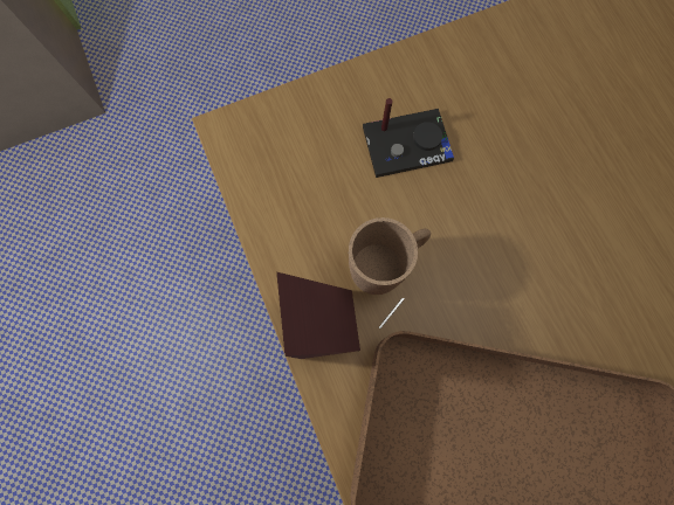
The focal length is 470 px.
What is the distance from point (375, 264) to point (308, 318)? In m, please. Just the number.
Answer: 0.15
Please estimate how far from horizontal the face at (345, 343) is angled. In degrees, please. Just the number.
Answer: 67
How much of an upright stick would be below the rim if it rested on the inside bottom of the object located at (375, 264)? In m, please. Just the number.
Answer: 0.08
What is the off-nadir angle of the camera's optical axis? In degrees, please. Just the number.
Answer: 14
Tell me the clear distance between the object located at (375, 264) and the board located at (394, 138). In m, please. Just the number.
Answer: 0.08
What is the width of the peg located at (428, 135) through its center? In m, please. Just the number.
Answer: 0.04
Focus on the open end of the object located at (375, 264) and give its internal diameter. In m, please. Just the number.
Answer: 0.06
